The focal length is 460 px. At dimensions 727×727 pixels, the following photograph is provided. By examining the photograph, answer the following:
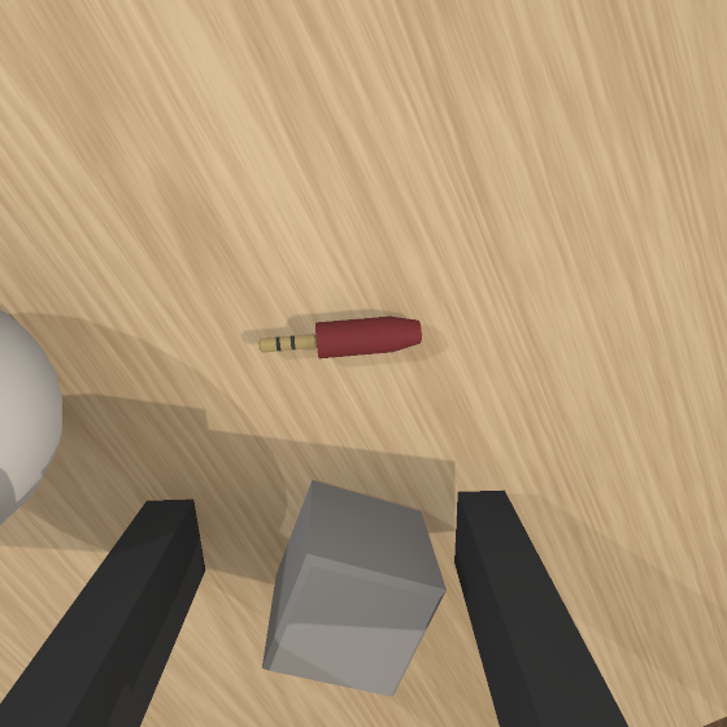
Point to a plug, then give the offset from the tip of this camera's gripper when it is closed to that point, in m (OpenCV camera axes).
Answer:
(351, 338), offset (0.007, -0.051, -0.015)

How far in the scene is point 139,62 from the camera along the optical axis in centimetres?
9.7

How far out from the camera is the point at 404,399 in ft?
0.40

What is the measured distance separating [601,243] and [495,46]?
52mm

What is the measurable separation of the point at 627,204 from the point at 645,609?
128mm

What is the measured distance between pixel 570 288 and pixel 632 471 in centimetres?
6.0

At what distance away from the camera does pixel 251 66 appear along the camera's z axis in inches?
3.89

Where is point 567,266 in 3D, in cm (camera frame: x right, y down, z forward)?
(5.2, -2.4, 11.6)

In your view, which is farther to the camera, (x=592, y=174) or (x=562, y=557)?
(x=562, y=557)

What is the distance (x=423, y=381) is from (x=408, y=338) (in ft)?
0.06

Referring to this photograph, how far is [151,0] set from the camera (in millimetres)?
94

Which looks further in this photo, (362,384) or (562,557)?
(562,557)

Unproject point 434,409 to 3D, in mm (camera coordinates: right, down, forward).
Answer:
(19, 13, 125)

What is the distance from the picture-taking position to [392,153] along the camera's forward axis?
0.11 metres

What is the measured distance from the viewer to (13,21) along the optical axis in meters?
0.09

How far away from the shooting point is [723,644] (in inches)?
6.19

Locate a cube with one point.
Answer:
[352, 592]

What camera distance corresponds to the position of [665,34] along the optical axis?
10.3 centimetres
